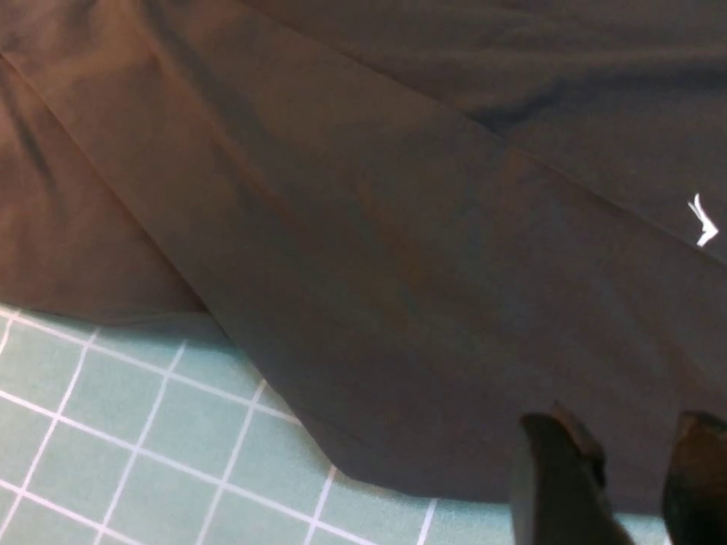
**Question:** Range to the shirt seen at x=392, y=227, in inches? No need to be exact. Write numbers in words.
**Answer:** Fourteen inches

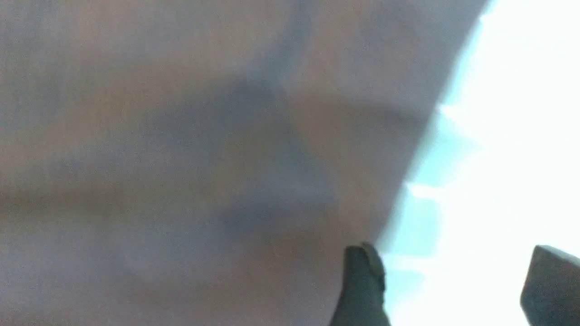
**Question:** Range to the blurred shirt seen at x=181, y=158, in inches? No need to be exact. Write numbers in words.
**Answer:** Seven inches

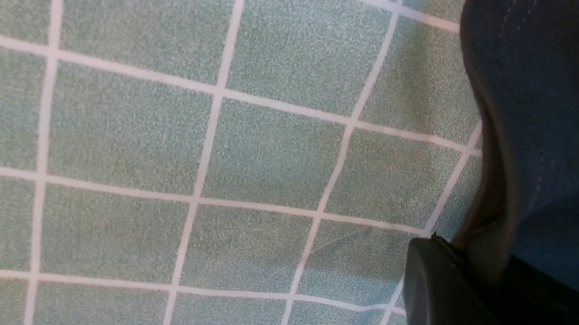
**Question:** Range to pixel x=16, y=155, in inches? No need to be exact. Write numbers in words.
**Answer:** Five inches

